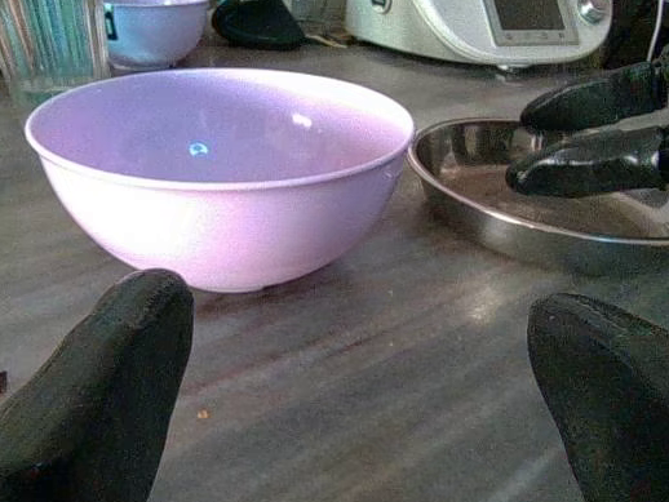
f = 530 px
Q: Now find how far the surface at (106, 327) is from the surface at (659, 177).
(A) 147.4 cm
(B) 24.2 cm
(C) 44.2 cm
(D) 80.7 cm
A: B
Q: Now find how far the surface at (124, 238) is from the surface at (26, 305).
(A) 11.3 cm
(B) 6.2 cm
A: B
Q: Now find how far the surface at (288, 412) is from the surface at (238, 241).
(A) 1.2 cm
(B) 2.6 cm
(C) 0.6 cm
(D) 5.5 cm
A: D
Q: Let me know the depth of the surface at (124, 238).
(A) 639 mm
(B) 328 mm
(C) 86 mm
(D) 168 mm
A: D
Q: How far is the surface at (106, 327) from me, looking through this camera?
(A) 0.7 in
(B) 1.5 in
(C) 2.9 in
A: C
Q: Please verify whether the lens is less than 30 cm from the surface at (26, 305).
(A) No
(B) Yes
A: B
